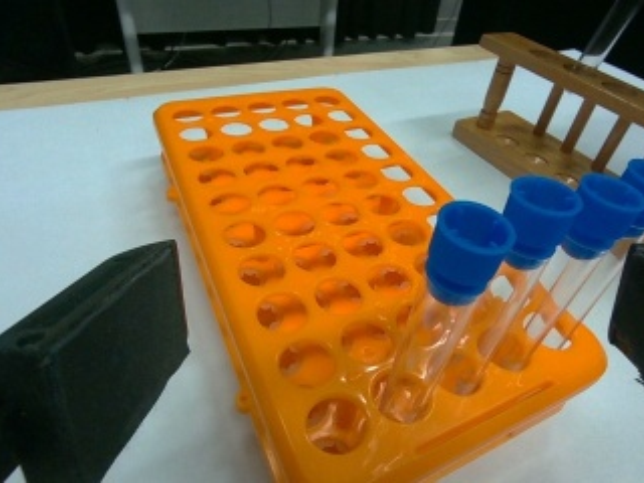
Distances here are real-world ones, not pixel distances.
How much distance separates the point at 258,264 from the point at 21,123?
26.3 cm

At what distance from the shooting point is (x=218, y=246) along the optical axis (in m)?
0.182

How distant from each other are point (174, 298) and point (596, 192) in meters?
0.104

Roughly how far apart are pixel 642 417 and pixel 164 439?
207 millimetres

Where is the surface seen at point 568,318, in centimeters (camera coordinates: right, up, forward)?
(8.8, -2.8, 14.9)

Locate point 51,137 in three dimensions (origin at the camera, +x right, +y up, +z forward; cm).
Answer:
(-18.9, 7.3, 32.0)

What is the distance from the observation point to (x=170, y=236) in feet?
0.833

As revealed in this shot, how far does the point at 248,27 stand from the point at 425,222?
1736 millimetres

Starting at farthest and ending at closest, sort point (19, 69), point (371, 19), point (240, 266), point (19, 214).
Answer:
point (371, 19), point (19, 69), point (19, 214), point (240, 266)

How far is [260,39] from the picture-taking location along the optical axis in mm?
2190

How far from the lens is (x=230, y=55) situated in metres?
2.074

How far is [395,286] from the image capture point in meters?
0.178

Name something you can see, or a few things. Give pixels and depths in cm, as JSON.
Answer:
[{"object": "capped tubes", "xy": [536, 236], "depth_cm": 9.7}, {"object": "orange rack", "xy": [333, 250], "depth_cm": 18.5}]

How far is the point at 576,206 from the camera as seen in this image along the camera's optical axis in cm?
9.5

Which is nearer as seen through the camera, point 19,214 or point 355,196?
point 355,196

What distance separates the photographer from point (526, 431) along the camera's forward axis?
0.179m

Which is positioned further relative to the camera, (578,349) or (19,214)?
(19,214)

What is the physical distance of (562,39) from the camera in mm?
1196
